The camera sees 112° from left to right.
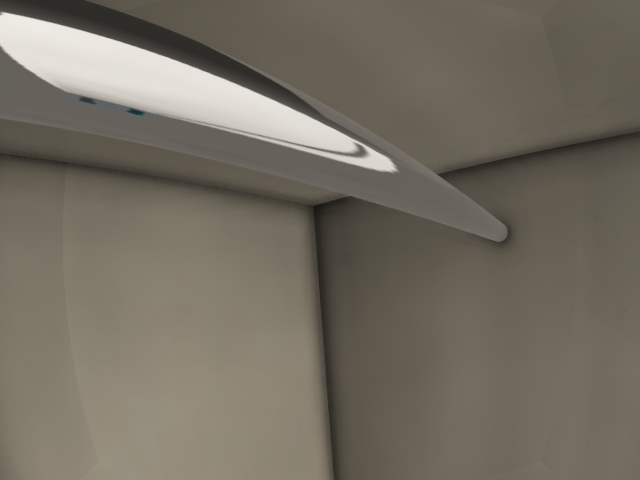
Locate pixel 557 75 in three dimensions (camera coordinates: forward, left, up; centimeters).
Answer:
(16.3, -16.3, 11.3)

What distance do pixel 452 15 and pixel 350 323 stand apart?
1.337 feet

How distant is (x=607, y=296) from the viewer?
0.250 meters

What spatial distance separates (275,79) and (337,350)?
1.498ft

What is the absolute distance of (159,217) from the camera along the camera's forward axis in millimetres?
315

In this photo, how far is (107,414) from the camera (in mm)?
233

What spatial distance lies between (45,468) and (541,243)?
1.800 ft

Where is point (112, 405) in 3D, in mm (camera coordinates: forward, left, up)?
(240, 197, -157)

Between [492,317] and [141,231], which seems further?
[492,317]

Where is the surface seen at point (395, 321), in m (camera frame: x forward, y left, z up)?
(0.416, -0.100, -0.108)

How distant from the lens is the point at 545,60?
15.0 cm

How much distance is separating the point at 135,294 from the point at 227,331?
0.120 meters

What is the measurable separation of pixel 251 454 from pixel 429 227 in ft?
1.210

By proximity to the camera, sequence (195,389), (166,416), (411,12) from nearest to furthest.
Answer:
(411,12)
(166,416)
(195,389)

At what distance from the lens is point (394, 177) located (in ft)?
0.331

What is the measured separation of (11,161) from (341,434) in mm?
555

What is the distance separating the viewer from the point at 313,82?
0.613 feet

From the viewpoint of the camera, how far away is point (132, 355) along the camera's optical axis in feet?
0.881

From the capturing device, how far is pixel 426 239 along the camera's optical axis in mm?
395

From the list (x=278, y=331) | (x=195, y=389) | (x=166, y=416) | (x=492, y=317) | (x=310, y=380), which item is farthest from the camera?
(x=310, y=380)

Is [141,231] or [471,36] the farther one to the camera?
[141,231]

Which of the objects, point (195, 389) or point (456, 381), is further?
point (456, 381)

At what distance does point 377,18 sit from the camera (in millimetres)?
132
